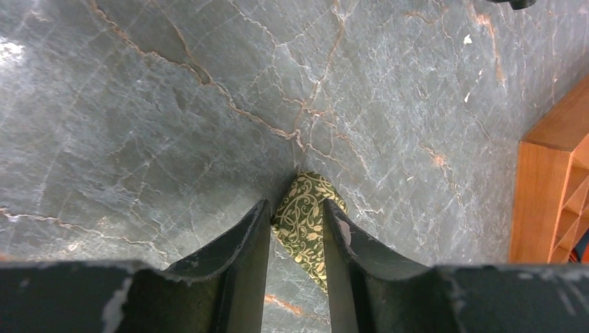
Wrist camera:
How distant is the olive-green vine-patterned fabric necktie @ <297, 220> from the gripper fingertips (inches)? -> 0.5 inches
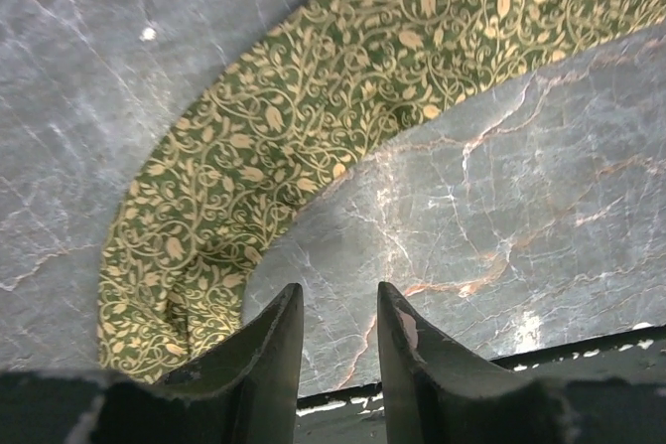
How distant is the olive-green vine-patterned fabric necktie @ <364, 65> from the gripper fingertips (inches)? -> 3.1 inches
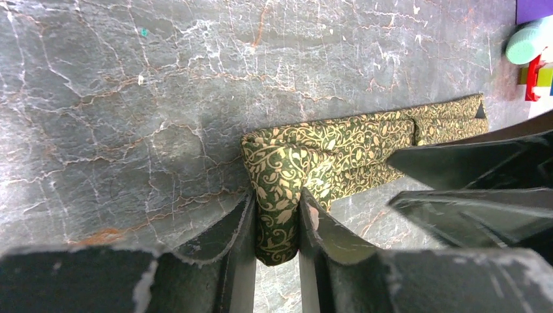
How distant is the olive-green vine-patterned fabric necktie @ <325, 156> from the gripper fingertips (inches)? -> 1.5 inches
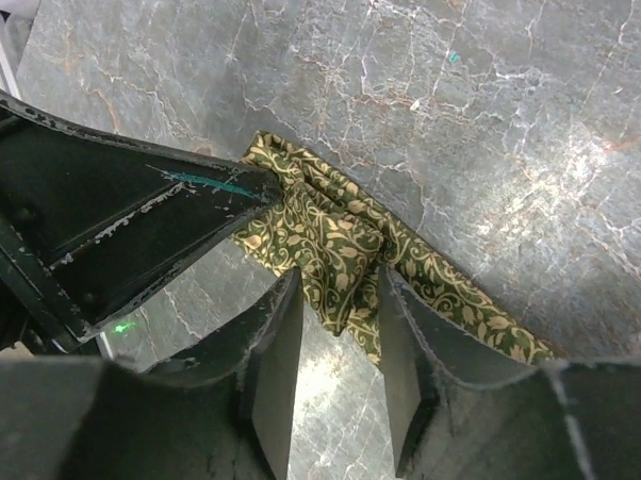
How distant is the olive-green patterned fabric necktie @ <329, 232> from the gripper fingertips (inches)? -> 0.6 inches
